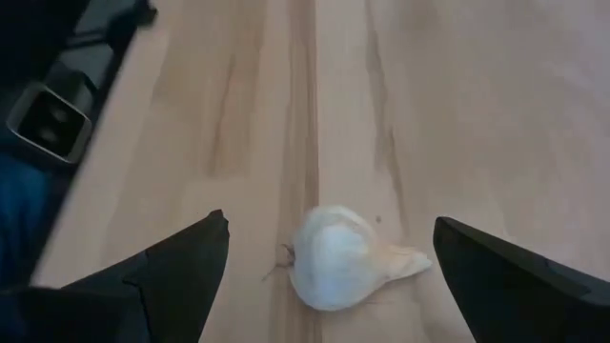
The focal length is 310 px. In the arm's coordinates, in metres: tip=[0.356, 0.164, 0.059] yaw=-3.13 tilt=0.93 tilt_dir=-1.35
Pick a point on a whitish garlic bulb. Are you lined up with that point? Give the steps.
Whitish garlic bulb: at (339, 257)
Where the gripper would land if lowered vertically: (349, 249)
Gap right in the picture ≈ -0.004 m
Gap up in the picture ≈ -0.003 m
Picture right, in the arm's axes = (cos(yaw), sin(yaw)) = (cos(-3.13), sin(-3.13)) = (-1.000, -0.012)
Picture up, in the arm's axes = (-sin(yaw), cos(yaw)) = (0.012, -1.000)
Move = gap right · picture right + gap up · picture up = -0.004 · (-1.000, -0.012) + (-0.003) · (0.012, -1.000) = (0.004, 0.003) m
New position = tip + move = (0.356, 0.164) + (0.004, 0.003) = (0.360, 0.167) m
Length of the move = √(0.004² + 0.003²) = 0.005 m
Lined up (within 0.02 m)? 0.005 < 0.02, so yes
